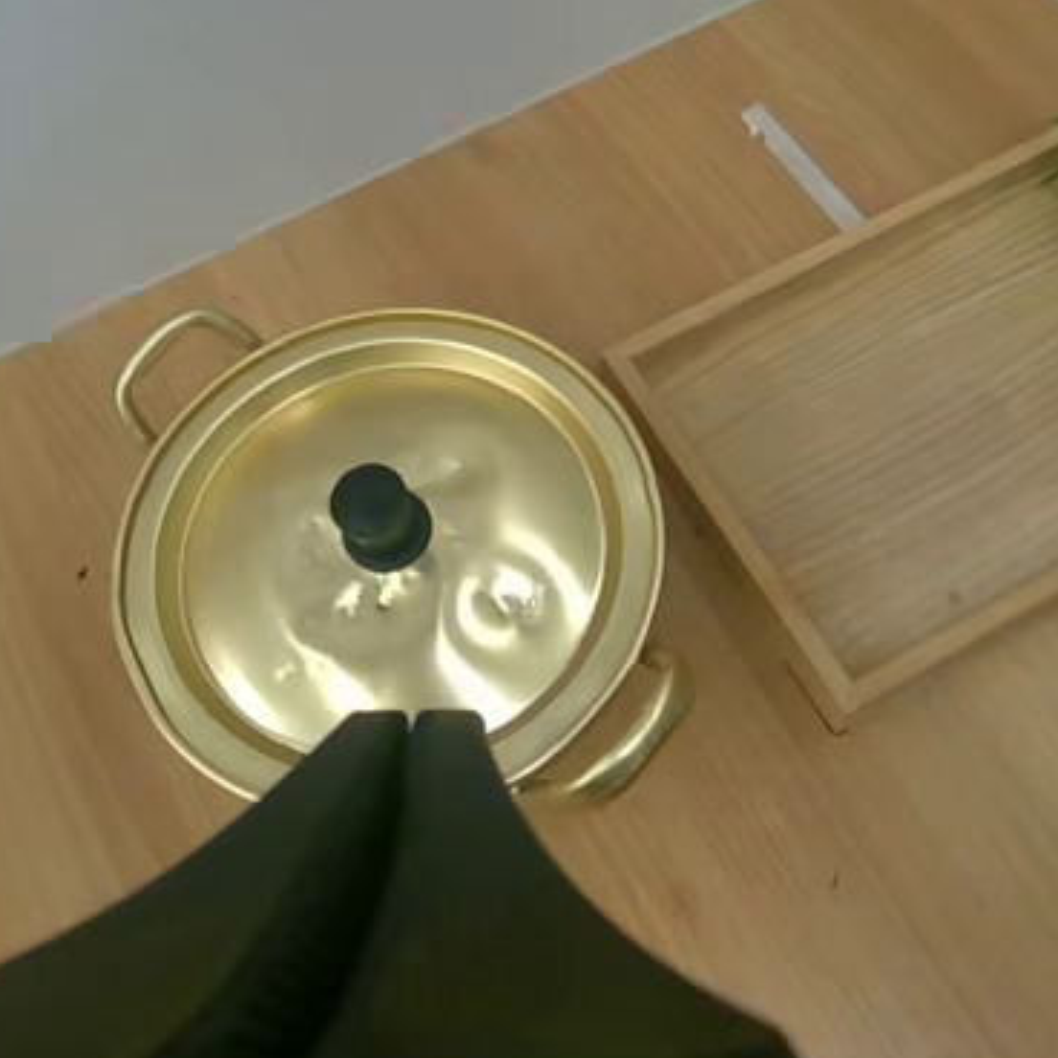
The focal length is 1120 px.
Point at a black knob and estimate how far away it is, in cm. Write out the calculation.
Location: (378, 510)
Endpoints: (356, 469), (405, 567)
Size in the image = √((405 - 356)² + (567 - 469)²) = 110 px
Actual size ≈ 3.3 cm
Distance from the camera = focal length · actual size / size in the image = 1120 · 3.3 / 110 = 33.6 cm
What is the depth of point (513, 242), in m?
0.48
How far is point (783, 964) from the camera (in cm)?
34.8
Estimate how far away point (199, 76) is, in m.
0.42
